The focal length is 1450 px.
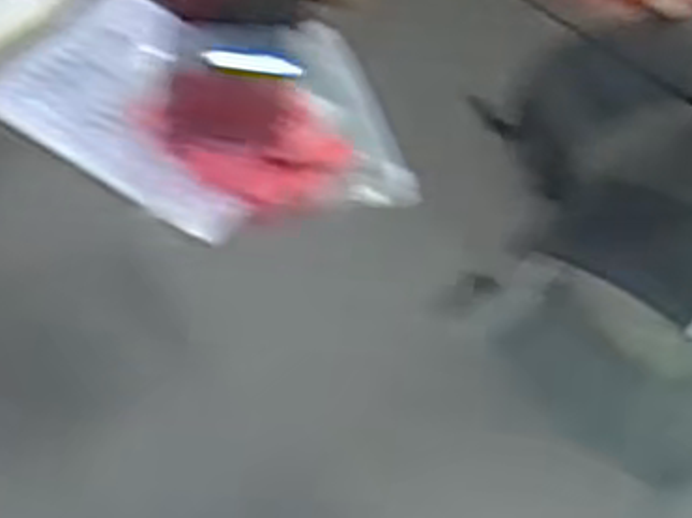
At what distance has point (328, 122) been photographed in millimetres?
843

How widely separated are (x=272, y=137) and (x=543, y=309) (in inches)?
7.72

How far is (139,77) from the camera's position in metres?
0.855

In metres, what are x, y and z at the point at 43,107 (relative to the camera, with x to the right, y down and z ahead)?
(-0.176, -0.088, 0.842)

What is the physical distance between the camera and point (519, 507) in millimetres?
1449

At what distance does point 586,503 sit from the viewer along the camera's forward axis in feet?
4.540

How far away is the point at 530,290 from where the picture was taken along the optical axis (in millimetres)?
760

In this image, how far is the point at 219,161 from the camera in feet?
2.627

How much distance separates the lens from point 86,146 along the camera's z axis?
32.58 inches

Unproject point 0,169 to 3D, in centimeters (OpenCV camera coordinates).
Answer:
(-41.1, -10.7, 172.5)

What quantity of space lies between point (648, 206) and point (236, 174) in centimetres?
24.0

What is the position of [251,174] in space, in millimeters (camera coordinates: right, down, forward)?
(-52, -47, 798)

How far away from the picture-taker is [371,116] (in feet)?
2.768

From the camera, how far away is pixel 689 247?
815mm
